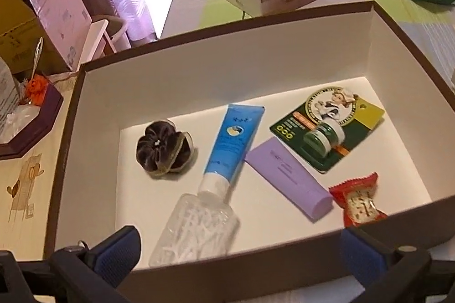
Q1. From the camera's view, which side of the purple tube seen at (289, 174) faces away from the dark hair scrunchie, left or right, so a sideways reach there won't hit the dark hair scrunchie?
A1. right

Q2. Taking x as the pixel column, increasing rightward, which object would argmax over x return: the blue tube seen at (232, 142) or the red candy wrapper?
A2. the red candy wrapper

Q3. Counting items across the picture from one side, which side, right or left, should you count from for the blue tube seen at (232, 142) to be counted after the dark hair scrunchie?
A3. left

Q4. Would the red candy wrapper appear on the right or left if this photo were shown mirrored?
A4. left

